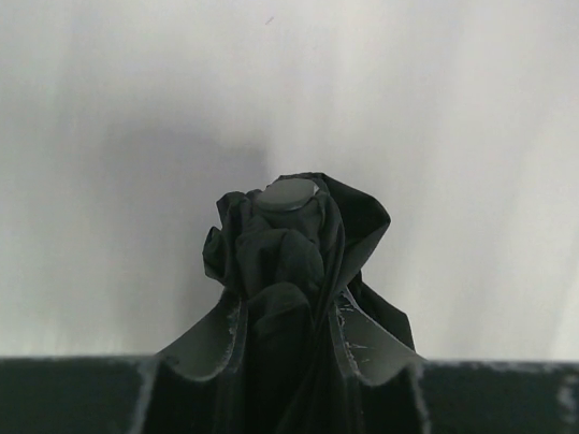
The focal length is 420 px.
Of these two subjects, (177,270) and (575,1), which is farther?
(575,1)

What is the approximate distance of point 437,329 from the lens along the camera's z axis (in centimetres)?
26.3

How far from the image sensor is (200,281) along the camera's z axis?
7.38 inches

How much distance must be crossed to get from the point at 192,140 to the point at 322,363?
115mm

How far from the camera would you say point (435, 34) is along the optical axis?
0.719ft

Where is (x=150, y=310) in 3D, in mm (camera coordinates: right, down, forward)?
(-60, 41, 180)

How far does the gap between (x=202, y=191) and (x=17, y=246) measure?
71 millimetres

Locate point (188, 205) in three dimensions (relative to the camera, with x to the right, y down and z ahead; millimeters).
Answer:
(-43, -5, 179)

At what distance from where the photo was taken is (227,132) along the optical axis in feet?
0.59

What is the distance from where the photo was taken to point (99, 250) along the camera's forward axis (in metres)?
0.17

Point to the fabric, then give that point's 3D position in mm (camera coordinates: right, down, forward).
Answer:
(293, 252), at (1, 9, 102)

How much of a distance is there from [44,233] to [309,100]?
0.12 meters

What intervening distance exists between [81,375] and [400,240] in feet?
0.70

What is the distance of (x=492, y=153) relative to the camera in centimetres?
25.4

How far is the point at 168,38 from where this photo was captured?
164 millimetres

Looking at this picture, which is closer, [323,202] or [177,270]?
[323,202]

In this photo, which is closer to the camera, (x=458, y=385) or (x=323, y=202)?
(x=458, y=385)

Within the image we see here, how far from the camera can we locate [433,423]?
39 millimetres
